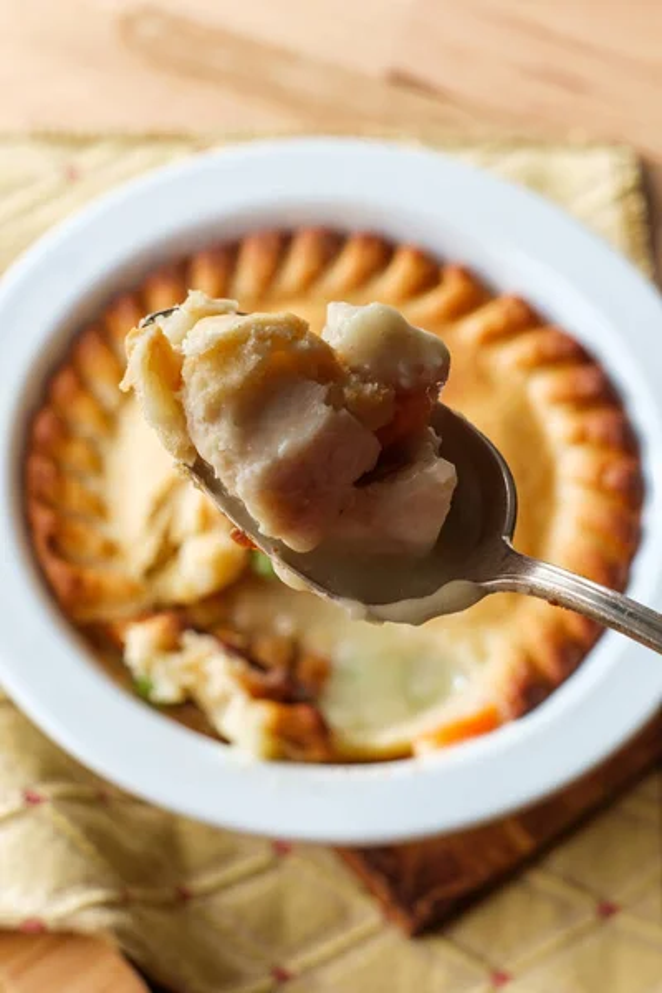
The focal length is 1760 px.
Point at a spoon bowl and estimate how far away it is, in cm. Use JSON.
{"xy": [402, 573], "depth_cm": 31.3}
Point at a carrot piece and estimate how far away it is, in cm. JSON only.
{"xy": [460, 729], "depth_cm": 38.6}
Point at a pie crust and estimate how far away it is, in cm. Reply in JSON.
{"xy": [194, 551], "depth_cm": 39.9}
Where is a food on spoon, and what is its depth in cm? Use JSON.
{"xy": [305, 417], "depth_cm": 29.3}
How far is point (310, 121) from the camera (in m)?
0.452
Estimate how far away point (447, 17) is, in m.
0.458
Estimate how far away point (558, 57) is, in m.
0.456
